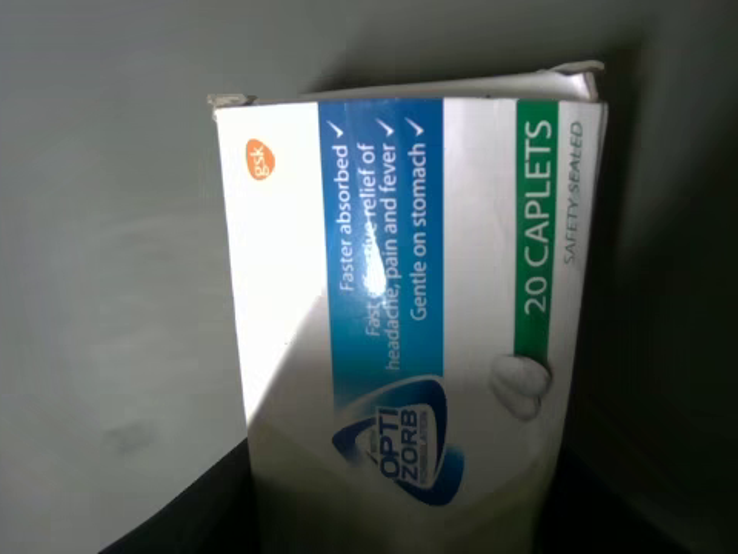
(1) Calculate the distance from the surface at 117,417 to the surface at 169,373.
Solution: 1.9 centimeters
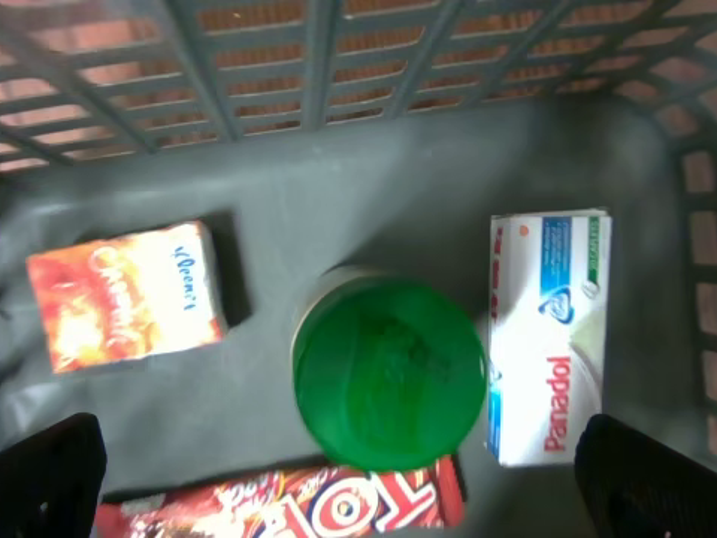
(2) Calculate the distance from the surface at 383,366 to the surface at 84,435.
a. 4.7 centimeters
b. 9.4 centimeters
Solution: b.
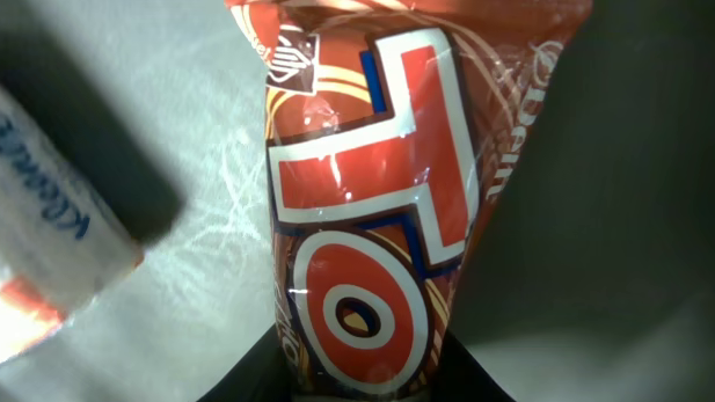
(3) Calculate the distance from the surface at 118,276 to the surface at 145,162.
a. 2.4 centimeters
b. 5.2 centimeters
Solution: a.
